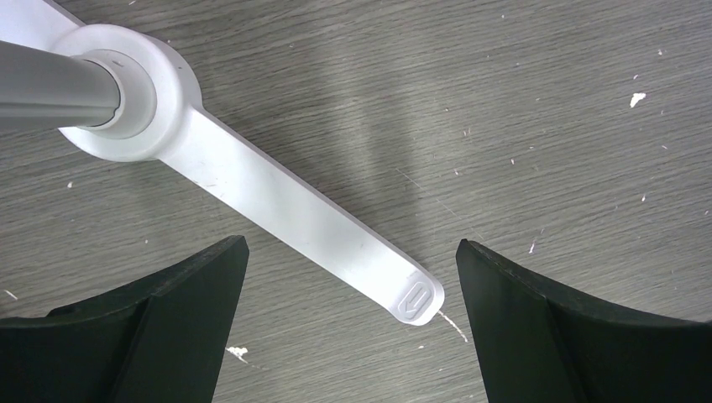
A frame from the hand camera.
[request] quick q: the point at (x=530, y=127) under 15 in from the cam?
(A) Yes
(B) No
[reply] A
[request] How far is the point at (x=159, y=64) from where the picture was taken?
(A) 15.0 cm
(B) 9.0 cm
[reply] A
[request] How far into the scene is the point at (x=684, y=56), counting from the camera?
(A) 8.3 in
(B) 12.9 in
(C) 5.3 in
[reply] A
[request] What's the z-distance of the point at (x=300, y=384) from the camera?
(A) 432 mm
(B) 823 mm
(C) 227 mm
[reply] C
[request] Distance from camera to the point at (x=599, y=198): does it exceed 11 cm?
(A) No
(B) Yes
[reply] B
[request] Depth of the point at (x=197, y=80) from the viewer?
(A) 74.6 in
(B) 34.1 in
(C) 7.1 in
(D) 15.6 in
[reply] C
